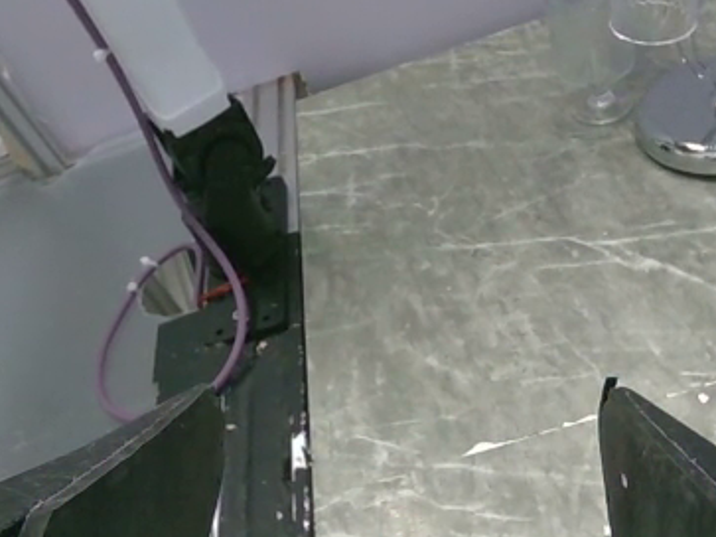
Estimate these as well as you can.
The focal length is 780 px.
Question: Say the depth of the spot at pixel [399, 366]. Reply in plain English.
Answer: In camera coordinates, the spot at pixel [399, 366] has a depth of 55.3 cm.

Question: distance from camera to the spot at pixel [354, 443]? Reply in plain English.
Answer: The camera sees the spot at pixel [354, 443] at a depth of 52.0 cm.

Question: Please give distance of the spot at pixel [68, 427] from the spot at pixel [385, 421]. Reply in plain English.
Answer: Measured point to point, the spot at pixel [68, 427] and the spot at pixel [385, 421] are 26.3 cm apart.

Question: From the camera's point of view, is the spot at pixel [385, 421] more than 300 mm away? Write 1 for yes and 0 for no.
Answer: 1

